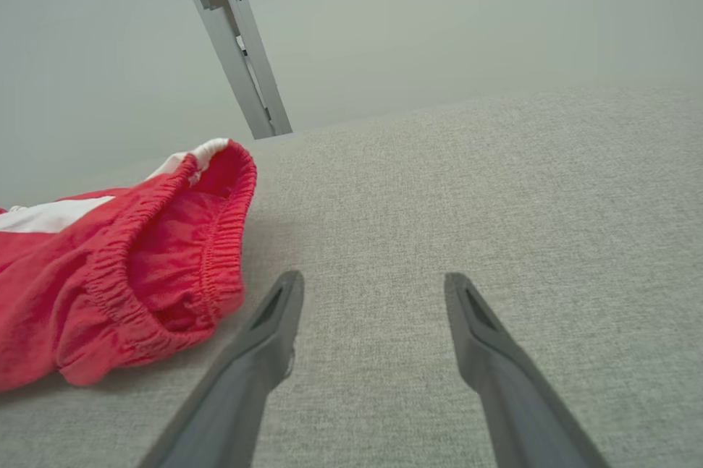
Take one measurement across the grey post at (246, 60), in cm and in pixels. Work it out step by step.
Actual size ~ 7.8 cm
Opposite edges: (223, 70), (265, 53)
Size in pixels = sqrt((265 - 223)**2 + (70 - 53)**2) = 45 px
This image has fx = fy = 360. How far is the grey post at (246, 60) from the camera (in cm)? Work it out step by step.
Depth = focal length * actual size / size in pixels = 360 * 7.8 / 45 = 62.4 cm
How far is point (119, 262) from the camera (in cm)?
14.3
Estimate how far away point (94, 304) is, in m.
0.145
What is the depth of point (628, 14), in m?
0.533
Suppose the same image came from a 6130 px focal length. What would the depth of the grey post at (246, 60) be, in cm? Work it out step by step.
Depth = focal length * actual size / size in pixels = 6130 * 7.8 / 45 = 1062.5 cm
